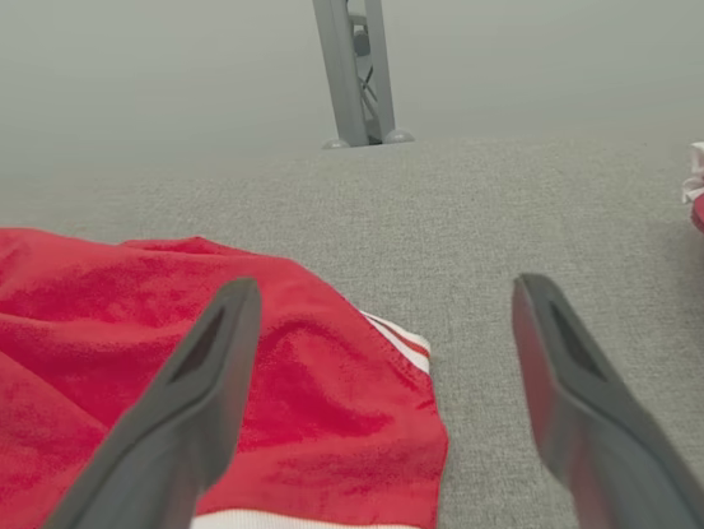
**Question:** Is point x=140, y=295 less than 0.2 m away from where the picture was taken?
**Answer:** no

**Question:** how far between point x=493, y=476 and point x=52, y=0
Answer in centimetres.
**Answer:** approximately 69 cm

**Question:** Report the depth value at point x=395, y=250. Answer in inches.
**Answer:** approximately 13 in

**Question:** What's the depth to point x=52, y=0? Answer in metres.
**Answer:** approximately 0.68 m

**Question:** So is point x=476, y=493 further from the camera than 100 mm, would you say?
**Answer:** yes

